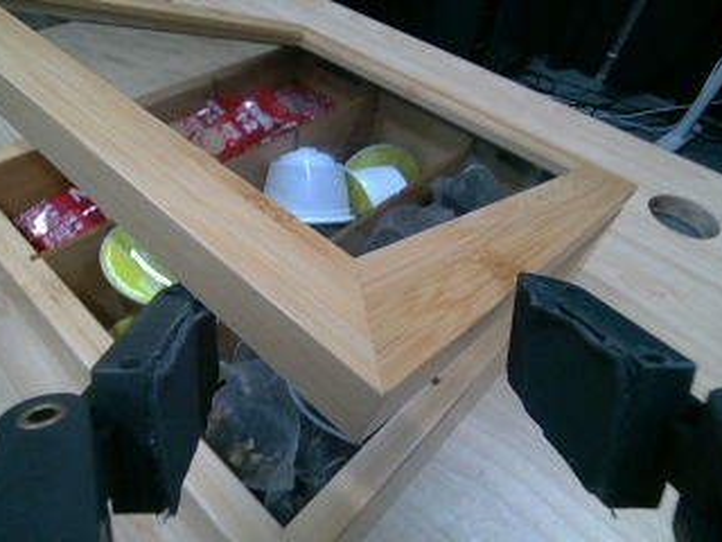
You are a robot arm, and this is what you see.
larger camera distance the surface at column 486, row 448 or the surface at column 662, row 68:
The surface at column 662, row 68
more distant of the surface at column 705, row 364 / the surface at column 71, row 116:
The surface at column 705, row 364
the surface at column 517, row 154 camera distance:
25.9 centimeters
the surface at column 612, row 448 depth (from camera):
7.2 centimeters
